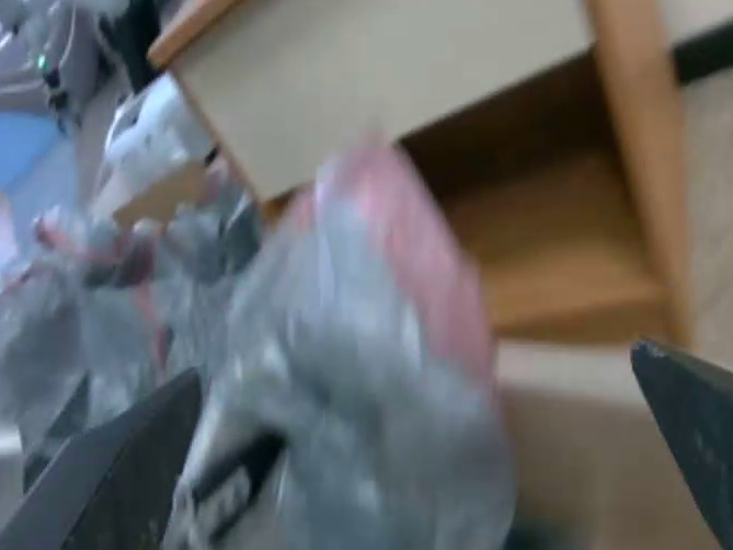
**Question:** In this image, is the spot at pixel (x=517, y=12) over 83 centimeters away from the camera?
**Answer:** no

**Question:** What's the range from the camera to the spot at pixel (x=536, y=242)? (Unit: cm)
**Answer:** 65.4 centimeters

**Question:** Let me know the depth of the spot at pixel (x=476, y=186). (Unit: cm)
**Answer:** 78.7 centimeters

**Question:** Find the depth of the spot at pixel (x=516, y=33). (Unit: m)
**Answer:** 0.426 meters

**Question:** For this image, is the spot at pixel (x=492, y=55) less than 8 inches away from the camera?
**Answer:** no

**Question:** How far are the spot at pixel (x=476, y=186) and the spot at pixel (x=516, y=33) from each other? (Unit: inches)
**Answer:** 14.4 inches

